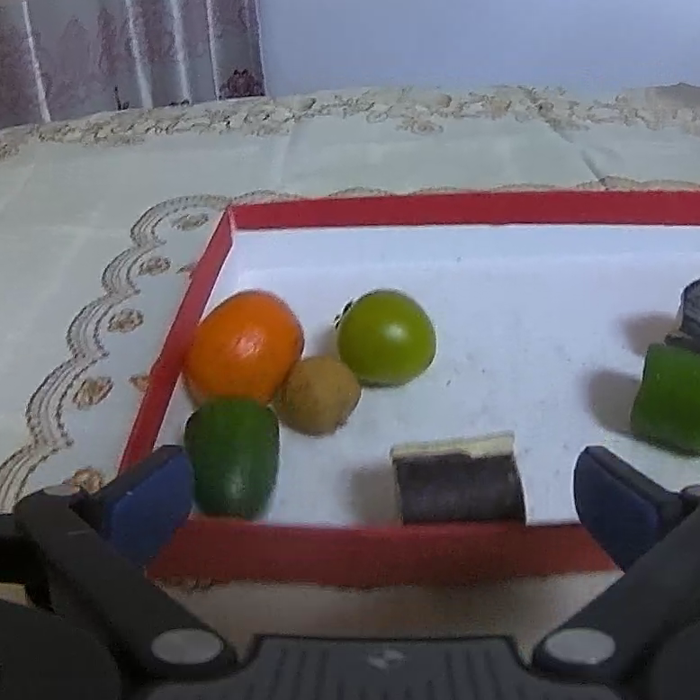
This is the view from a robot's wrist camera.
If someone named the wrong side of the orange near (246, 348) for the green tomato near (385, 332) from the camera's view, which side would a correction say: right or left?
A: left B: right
B
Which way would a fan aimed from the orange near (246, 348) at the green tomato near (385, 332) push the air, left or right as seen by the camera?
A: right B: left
A
